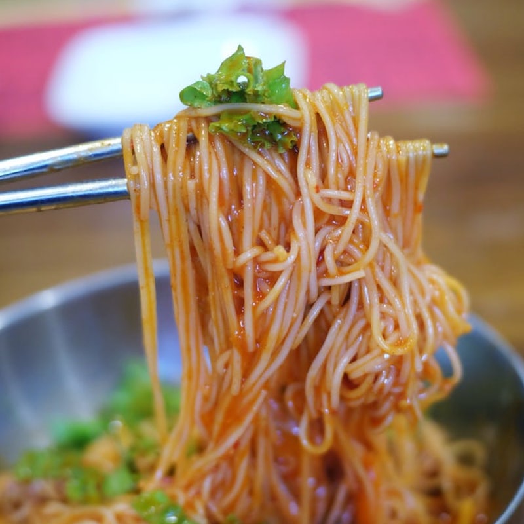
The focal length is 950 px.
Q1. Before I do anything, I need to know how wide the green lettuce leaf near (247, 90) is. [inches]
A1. 1.1

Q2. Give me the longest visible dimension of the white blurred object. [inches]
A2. 5.6

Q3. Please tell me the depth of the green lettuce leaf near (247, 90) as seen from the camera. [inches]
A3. 9.7

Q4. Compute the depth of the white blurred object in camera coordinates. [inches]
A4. 20.6

